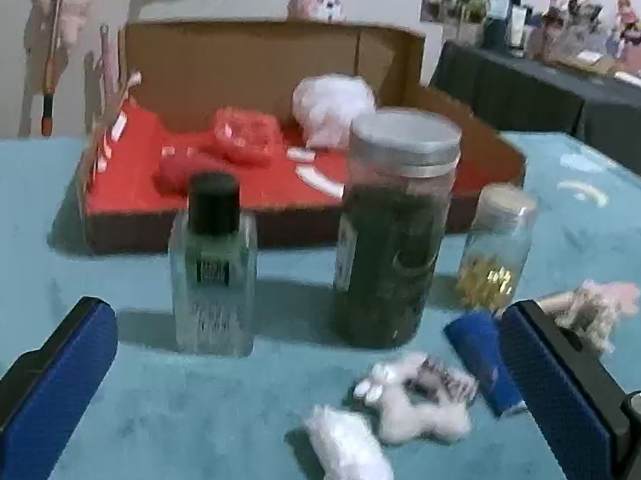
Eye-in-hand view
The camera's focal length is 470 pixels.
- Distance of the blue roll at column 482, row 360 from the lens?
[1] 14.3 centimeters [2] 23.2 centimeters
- 2
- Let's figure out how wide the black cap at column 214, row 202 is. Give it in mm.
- 23 millimeters
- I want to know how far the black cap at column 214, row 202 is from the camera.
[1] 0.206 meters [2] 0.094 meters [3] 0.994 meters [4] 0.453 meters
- 1
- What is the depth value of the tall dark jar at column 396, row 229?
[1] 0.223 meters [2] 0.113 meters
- 1
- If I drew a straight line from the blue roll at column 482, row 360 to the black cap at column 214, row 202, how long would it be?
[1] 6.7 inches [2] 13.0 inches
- 1
